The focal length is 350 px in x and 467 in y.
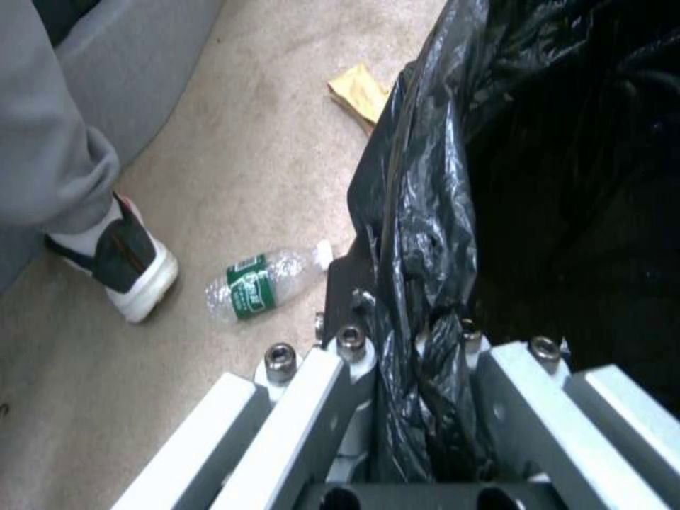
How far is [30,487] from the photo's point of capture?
0.428m

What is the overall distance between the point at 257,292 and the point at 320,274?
0.095 m

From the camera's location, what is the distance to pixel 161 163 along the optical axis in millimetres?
662

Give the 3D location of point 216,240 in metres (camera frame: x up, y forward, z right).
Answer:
(0.020, 0.562, -0.200)

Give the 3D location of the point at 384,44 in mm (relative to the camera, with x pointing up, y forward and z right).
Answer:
(345, 741, 101)

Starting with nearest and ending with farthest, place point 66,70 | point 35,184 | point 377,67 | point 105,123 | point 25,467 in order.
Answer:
point 35,184 < point 25,467 < point 66,70 < point 105,123 < point 377,67

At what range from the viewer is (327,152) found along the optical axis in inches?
24.32

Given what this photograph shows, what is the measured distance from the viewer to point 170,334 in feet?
1.636

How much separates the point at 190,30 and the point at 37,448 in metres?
0.644

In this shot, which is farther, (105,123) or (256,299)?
(105,123)

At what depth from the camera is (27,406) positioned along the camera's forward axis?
47.6 centimetres

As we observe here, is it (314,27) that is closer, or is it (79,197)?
(79,197)

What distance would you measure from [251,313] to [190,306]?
0.366 ft

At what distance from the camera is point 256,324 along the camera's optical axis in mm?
490

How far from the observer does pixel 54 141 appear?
35.8 centimetres

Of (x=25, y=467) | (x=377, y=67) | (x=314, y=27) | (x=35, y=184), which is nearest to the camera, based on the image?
(x=35, y=184)

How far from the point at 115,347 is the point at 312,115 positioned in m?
0.447

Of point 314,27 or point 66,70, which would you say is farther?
point 314,27

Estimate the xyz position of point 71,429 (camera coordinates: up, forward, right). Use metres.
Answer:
(-0.175, 0.454, -0.360)

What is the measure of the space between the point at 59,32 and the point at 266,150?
13.07 inches

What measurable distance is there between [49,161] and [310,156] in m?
0.370

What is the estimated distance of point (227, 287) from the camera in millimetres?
455

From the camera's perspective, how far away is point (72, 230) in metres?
0.406
